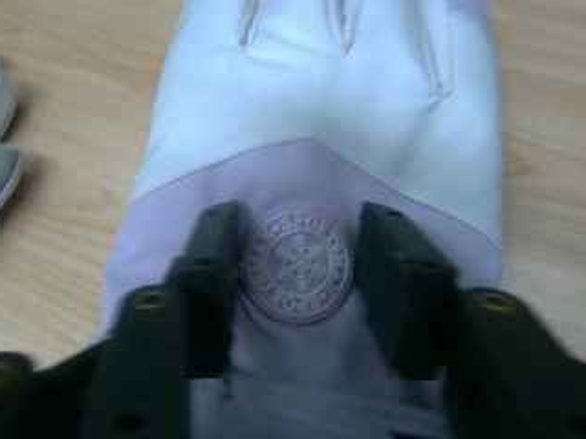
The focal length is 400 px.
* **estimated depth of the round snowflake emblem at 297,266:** 9.0 cm
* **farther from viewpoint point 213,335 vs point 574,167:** point 574,167
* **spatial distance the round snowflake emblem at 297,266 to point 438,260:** 3.0 cm
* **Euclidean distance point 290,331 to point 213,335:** 2.2 cm
